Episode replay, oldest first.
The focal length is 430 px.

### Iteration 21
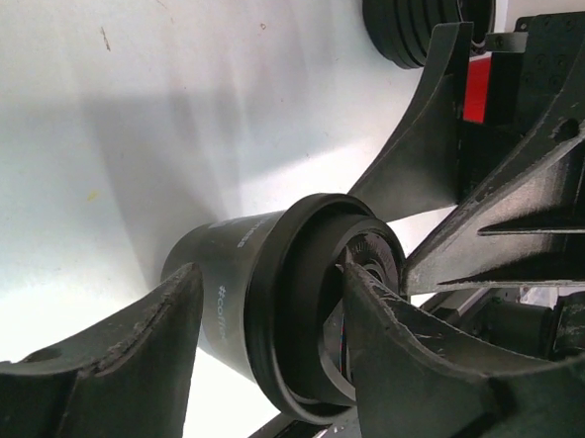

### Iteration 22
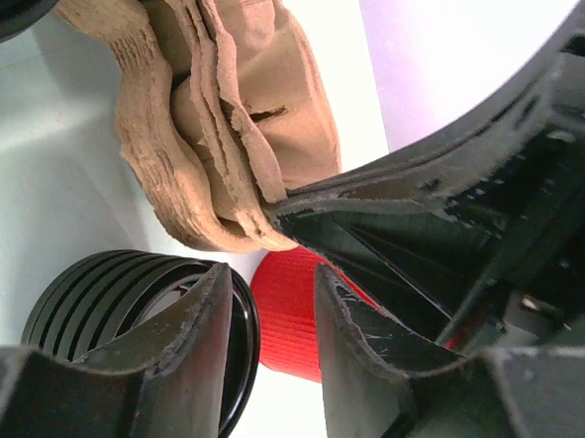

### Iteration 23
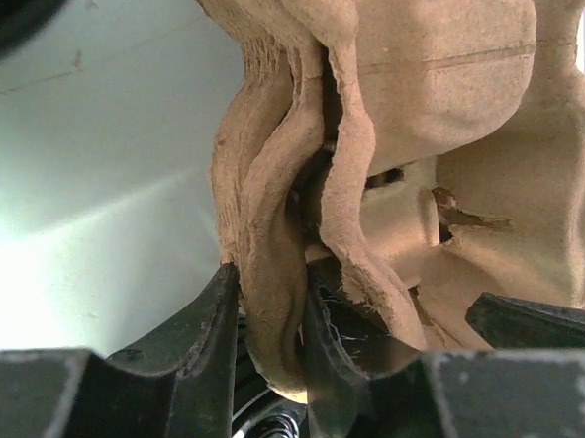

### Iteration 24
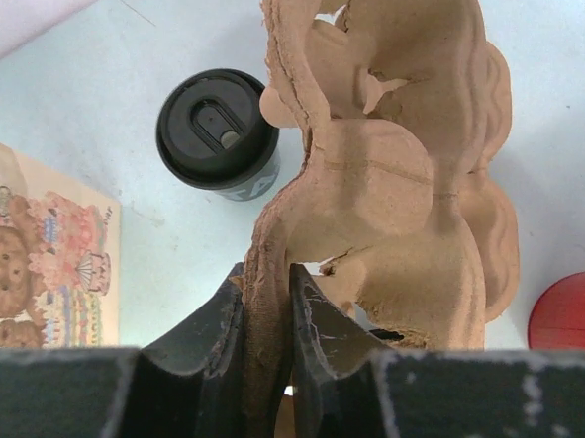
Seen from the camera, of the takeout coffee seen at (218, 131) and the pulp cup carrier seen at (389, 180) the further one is the takeout coffee.
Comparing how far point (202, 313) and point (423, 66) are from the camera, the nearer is point (202, 313).
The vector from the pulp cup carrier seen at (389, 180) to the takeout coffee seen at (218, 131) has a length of 0.181 m.
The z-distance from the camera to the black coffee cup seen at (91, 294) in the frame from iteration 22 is 0.164 m.
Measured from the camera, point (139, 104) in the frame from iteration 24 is 0.423 m away.
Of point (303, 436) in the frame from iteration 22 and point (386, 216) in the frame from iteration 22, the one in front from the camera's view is point (386, 216) in the frame from iteration 22.
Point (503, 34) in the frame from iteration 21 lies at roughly 0.215 m from the camera.
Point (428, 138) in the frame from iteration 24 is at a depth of 0.178 m.
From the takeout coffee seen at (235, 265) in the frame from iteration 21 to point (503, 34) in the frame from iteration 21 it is 0.176 m.
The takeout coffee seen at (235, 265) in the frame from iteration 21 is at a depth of 0.165 m.
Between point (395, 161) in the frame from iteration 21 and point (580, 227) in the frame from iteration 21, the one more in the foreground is point (580, 227) in the frame from iteration 21.
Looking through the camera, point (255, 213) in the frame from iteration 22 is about 0.173 m away.
